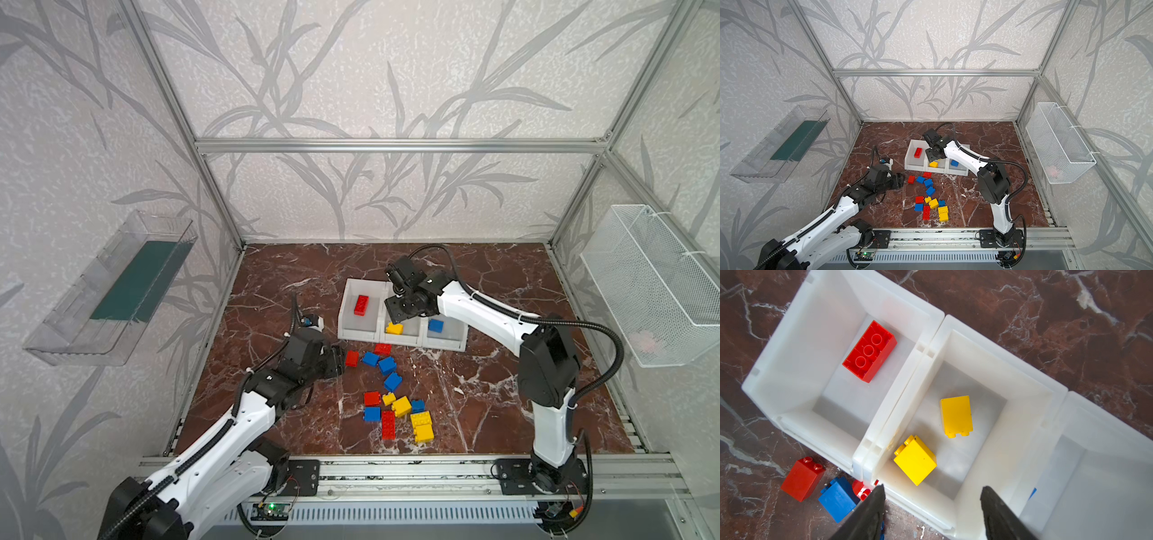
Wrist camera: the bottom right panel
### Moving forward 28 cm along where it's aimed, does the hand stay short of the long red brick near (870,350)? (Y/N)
N

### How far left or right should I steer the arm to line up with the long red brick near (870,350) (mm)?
73 mm left

